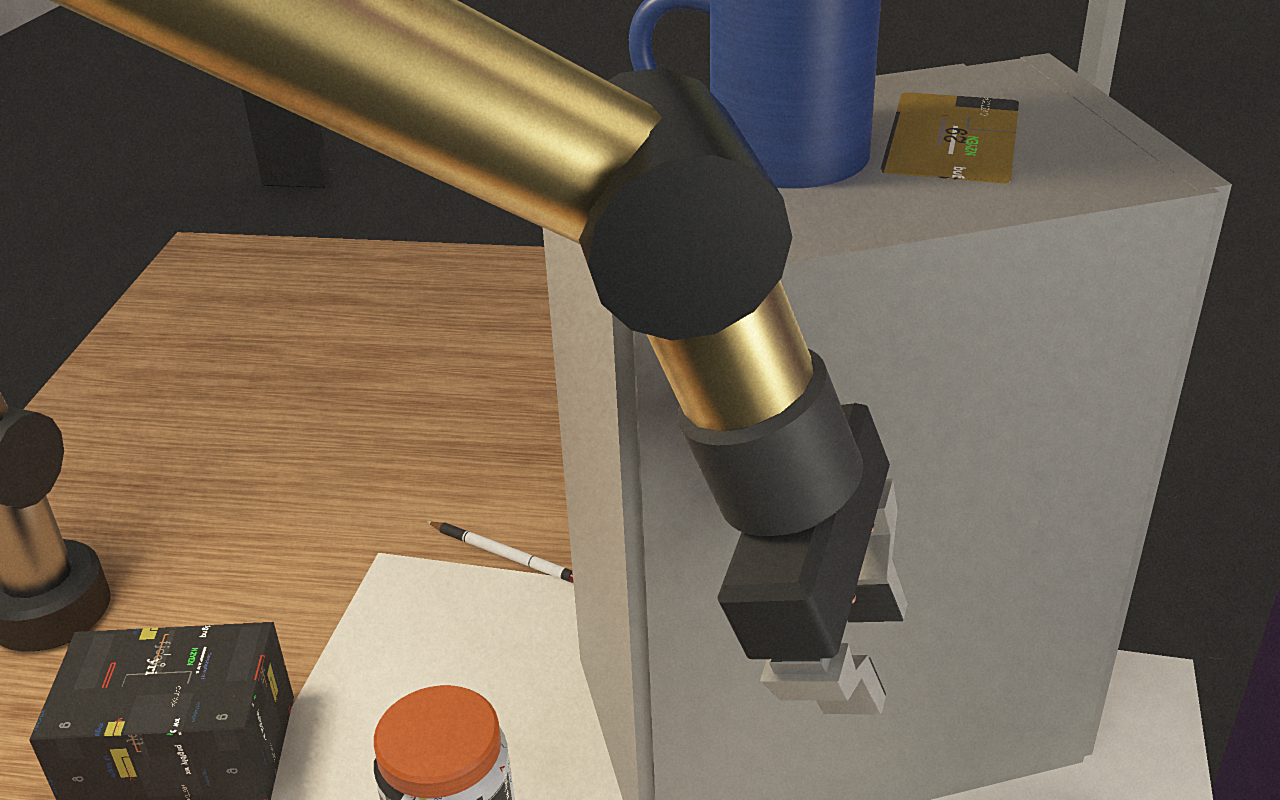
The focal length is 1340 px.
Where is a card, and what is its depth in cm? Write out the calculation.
Pixel: (952, 138)
Edges: (891, 131), (1014, 142)
Size in the image = sqrt((1014 - 891)^2 + (142 - 131)^2) = 123 px
Actual size ≈ 5.4 cm
Depth = focal length * actual size / size in the image = 1340 * 5.4 / 123 = 58.8 cm
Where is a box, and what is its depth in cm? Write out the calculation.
Pixel: (166, 714)
Edges: (42, 710), (290, 710)
Size in the image = 290 - 42 = 248 px
Actual size ≈ 13.3 cm
Depth = focal length * actual size / size in the image = 1340 * 13.3 / 248 = 71.9 cm
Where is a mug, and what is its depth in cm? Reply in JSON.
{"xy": [787, 79], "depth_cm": 53.4}
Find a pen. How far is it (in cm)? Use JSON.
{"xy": [504, 551], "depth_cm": 90.2}
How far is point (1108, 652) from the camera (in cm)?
70.1
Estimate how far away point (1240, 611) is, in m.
1.840
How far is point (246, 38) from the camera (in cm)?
31.4
